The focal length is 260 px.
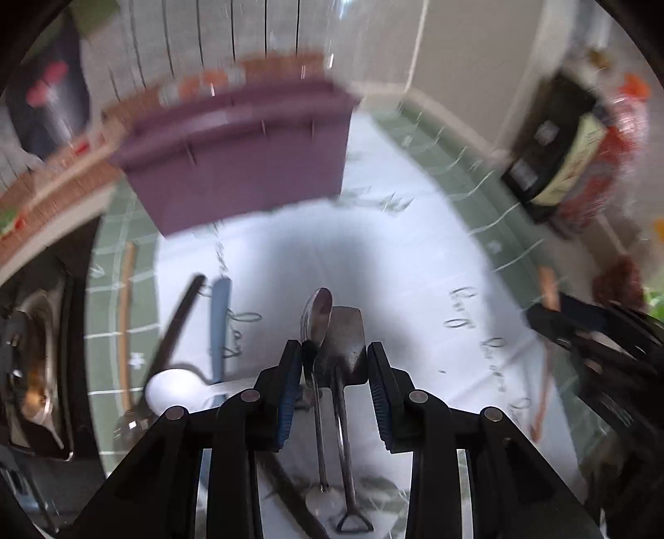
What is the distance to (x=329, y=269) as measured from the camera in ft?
0.634

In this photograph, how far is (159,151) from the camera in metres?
0.141

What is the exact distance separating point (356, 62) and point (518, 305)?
381mm

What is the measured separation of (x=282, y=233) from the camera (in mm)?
208

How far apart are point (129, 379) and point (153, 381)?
22 mm

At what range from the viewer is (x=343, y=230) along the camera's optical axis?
8.41 inches

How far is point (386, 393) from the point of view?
78 millimetres

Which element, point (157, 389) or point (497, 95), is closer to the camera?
point (157, 389)

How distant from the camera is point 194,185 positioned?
0.181m

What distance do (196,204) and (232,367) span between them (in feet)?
0.472

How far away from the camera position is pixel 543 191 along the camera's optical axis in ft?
0.734

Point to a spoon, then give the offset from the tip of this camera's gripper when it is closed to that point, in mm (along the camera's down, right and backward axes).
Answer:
[318,317], offset (-15, -8, -2)

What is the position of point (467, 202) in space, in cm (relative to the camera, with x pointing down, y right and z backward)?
(-8.8, 15.2, -25.2)

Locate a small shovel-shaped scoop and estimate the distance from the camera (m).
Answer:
(347, 340), 0.126 m

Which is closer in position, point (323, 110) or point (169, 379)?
point (169, 379)

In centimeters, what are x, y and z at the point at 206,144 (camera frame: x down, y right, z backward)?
(-10.2, -9.5, -15.4)

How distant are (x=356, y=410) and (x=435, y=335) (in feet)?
0.254

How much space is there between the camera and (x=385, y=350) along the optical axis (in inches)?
6.47

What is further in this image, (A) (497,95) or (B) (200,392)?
(A) (497,95)
